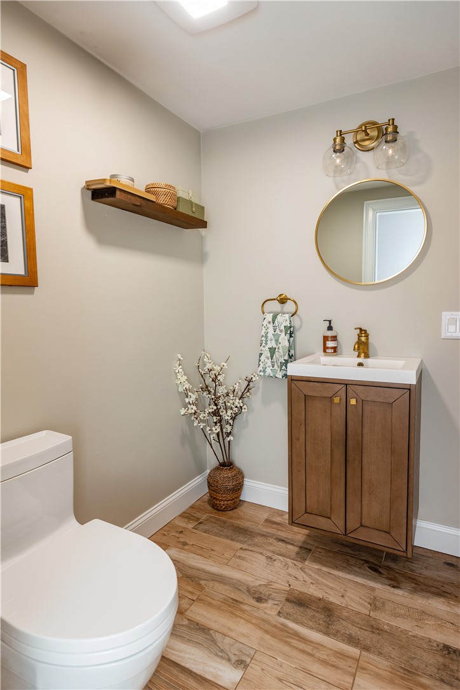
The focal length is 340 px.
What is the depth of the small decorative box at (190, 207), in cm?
186.4
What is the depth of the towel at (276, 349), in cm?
193.8
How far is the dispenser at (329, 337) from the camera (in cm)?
178.4
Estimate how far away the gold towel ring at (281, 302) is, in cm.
191.1
